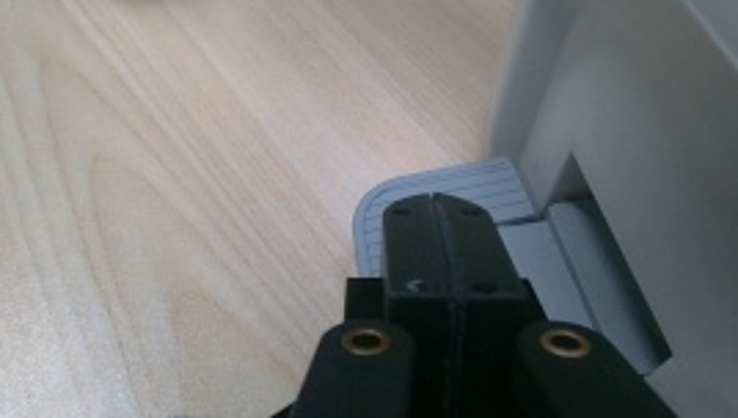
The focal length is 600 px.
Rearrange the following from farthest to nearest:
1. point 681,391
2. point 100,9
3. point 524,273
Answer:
point 100,9 > point 524,273 > point 681,391

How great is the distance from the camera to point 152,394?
0.107 m

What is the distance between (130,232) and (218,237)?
0.019 m

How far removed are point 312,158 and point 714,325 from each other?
9.7 centimetres

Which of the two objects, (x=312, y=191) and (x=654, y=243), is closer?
(x=654, y=243)

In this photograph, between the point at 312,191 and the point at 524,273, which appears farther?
the point at 312,191

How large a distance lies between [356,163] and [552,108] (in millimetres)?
49

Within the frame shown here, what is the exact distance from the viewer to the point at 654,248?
0.250ft

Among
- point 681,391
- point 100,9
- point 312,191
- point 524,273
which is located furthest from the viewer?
point 100,9

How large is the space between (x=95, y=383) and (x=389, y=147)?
0.083 meters

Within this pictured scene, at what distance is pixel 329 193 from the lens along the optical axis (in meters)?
0.138

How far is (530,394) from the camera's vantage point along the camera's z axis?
64mm

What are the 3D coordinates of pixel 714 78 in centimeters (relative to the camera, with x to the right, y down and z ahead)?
(3.7, -1.4, 6.3)

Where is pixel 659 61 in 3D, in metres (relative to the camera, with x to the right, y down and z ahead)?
(0.036, -0.018, 0.074)

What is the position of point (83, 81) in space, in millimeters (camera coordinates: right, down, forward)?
(-73, -33, 152)

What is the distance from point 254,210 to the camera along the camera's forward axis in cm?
13.3

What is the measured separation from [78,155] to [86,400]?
0.059 m

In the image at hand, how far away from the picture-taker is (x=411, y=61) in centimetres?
17.0

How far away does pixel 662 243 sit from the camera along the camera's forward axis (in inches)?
2.91

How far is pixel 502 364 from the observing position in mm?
76

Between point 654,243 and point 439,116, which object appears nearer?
point 654,243

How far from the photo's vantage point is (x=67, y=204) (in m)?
0.129

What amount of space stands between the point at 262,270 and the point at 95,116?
0.061 meters
